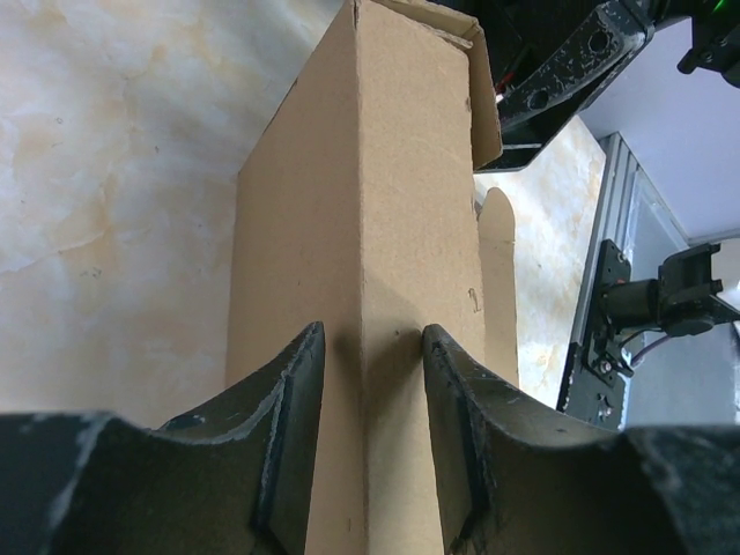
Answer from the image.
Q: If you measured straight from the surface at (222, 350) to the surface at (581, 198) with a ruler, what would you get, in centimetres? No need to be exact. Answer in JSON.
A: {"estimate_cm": 53}
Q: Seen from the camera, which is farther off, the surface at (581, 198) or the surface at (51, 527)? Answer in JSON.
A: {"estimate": "surface at (581, 198)"}
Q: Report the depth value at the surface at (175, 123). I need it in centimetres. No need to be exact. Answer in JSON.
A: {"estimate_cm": 29}
